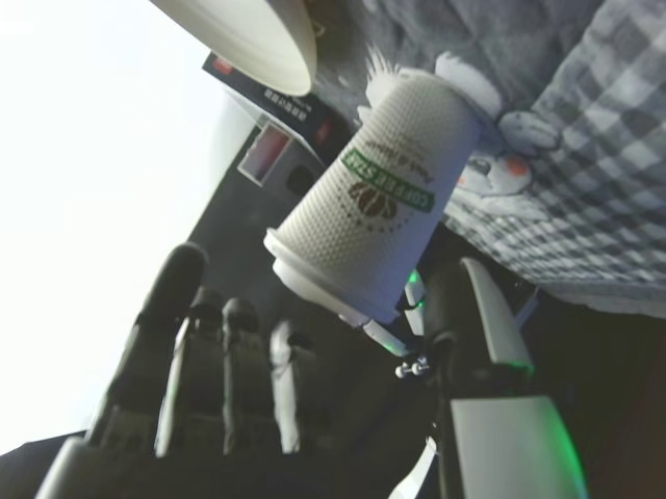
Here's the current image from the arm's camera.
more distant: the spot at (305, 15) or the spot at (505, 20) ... The spot at (305, 15).
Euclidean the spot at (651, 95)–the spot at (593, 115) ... 2 cm.
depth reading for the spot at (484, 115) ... 16 cm.
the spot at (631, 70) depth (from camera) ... 9 cm.
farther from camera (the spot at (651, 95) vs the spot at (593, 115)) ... The spot at (593, 115).
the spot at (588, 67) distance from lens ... 10 cm.
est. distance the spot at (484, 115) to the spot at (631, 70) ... 7 cm.
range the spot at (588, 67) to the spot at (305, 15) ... 14 cm.
